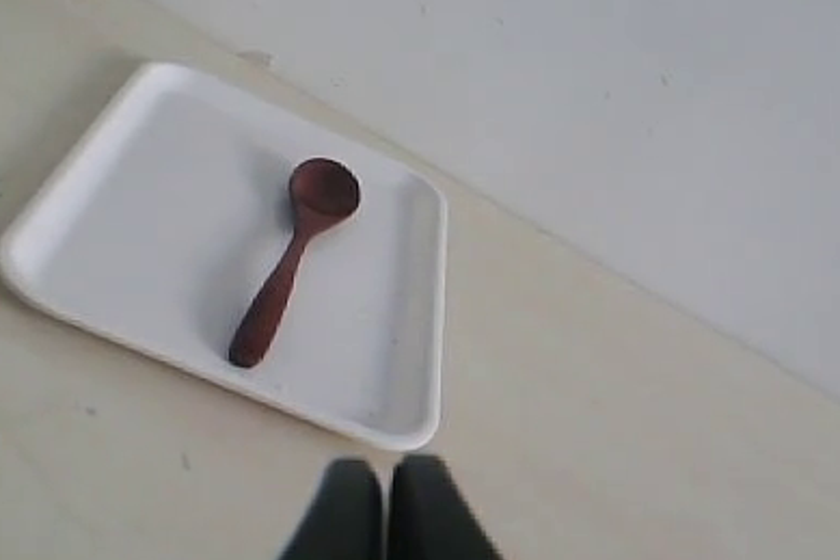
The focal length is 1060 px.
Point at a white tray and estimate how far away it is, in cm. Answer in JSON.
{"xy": [147, 241], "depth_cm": 49.0}
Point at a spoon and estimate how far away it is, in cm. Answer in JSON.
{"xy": [324, 191], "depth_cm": 57.4}
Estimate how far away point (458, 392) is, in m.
0.505
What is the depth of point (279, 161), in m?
0.607
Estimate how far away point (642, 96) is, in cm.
64.0
